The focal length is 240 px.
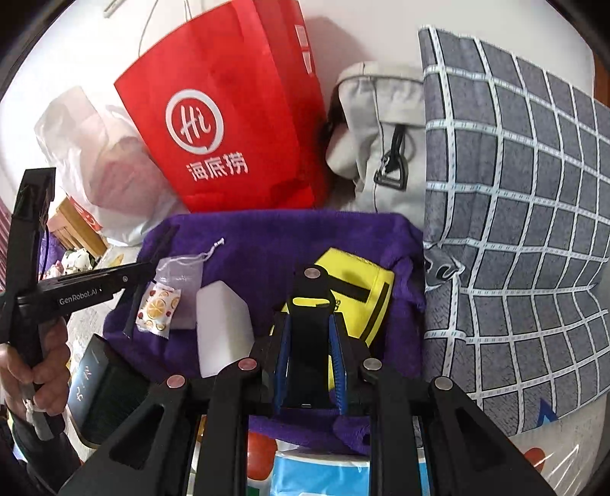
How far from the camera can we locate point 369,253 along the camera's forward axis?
21.8 centimetres

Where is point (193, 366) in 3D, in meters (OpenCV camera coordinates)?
(-0.115, 0.105, 0.194)

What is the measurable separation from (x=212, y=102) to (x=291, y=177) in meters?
0.122

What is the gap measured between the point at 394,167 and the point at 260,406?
0.704 feet

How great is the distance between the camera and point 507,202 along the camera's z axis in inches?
4.82

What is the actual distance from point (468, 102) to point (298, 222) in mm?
201

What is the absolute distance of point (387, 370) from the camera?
0.235 feet

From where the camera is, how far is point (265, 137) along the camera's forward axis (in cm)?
21.3

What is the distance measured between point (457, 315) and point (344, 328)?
0.094 m

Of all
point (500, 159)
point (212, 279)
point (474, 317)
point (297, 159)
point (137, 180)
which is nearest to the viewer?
point (500, 159)

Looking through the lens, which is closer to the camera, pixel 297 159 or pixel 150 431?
pixel 150 431

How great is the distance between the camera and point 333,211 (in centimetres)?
23.9

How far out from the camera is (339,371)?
0.257 ft

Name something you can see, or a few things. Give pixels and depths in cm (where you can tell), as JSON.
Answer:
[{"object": "fruit-print snack packet", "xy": [158, 309], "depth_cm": 22.4}, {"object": "dark notebook", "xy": [95, 393]}, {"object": "strap", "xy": [350, 290], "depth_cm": 17.8}, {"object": "grey checked pillow", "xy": [515, 209]}]

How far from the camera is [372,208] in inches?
9.33

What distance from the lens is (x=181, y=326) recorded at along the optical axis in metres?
0.219

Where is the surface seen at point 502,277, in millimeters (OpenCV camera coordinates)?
(165, 15, 151)

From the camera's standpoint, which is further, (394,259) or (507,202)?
(394,259)
